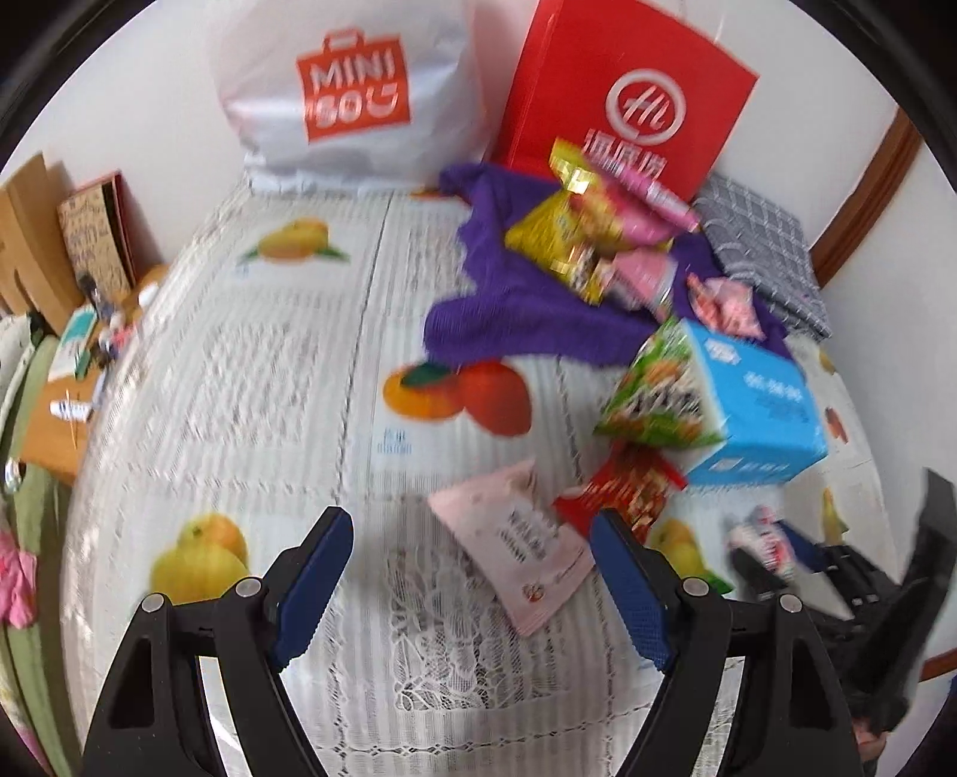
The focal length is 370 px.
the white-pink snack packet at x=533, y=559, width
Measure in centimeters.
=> 4 cm
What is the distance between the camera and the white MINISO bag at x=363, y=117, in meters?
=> 0.22 m
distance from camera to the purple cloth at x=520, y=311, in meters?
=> 0.20 m
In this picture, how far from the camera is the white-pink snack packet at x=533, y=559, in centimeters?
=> 15 cm
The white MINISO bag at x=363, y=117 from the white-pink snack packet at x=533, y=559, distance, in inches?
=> 13 in
